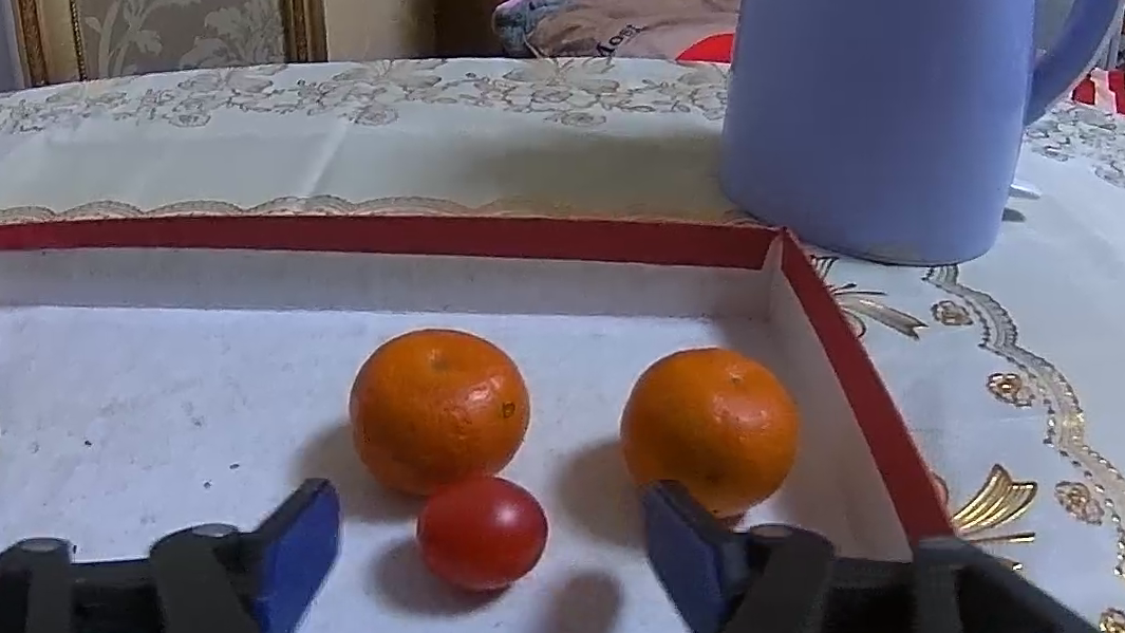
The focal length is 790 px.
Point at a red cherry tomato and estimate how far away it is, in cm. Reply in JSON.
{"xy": [481, 531], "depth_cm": 16.1}
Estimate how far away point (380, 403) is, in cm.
18.6
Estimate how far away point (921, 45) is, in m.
0.273
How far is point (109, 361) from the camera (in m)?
0.244
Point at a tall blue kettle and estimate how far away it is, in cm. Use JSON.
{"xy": [885, 73], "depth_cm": 28.2}
